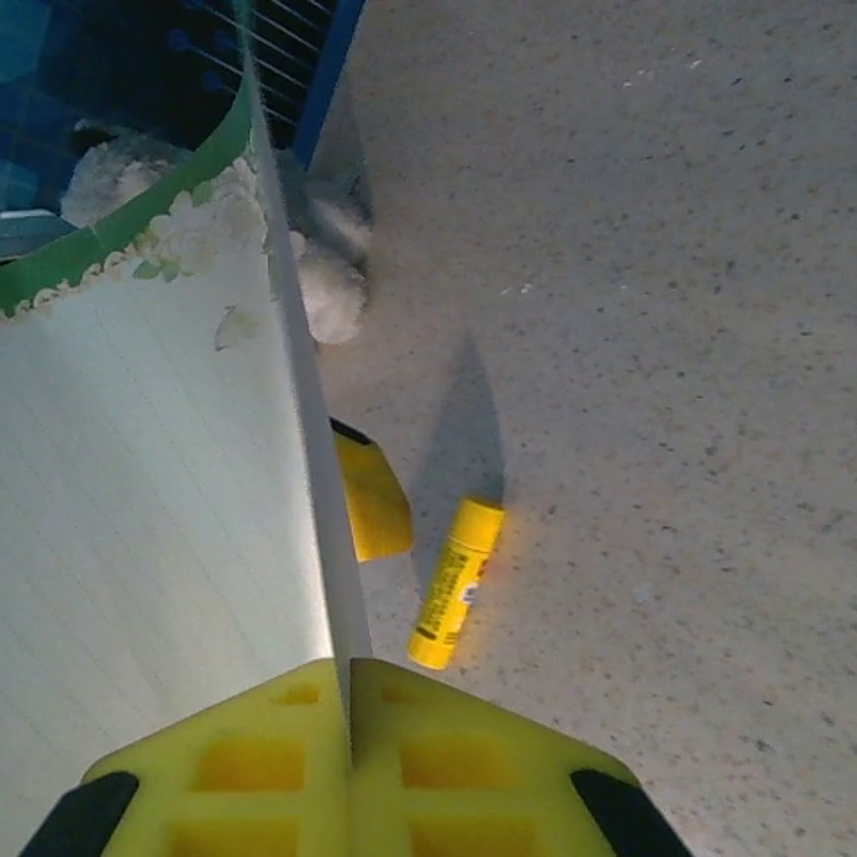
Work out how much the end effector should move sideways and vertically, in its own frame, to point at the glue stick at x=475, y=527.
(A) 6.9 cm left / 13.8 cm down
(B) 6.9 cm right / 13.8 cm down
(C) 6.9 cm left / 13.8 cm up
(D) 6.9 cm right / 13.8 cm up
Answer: (B)
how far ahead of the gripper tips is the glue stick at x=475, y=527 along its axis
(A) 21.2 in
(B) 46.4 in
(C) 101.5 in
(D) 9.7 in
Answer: (D)
